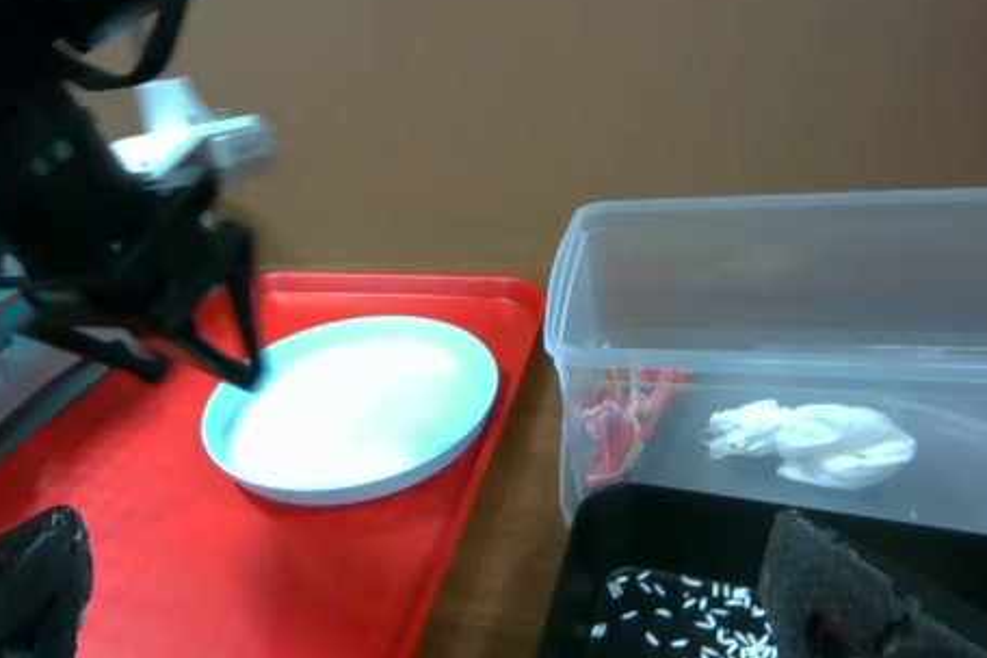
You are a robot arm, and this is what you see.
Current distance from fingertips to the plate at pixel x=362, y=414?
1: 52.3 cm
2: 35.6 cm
2
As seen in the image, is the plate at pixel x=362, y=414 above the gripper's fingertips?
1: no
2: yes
2
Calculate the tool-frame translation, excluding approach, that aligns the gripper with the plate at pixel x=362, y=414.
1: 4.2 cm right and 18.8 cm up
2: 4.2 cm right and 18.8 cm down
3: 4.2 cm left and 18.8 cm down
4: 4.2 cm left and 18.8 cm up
3
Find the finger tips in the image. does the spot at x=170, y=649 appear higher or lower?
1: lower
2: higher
1
